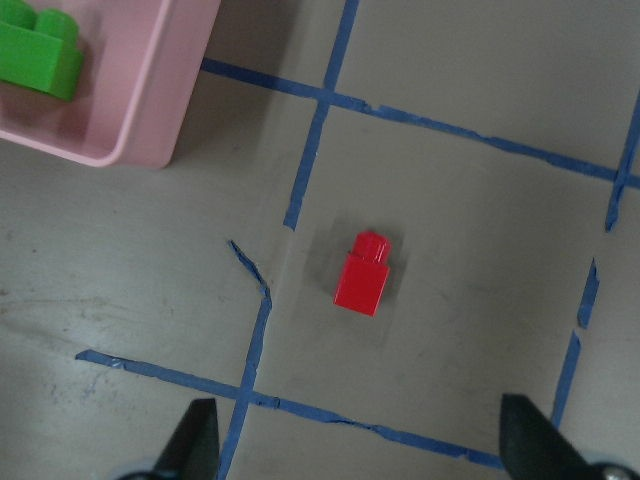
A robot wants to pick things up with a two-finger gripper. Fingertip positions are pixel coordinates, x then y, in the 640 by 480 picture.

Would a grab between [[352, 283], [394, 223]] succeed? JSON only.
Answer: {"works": false, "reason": "finger_hits_object"}

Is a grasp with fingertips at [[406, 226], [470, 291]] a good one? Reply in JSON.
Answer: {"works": false, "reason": "misses"}

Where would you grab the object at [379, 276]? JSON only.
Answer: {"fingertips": [[328, 258], [396, 280]]}

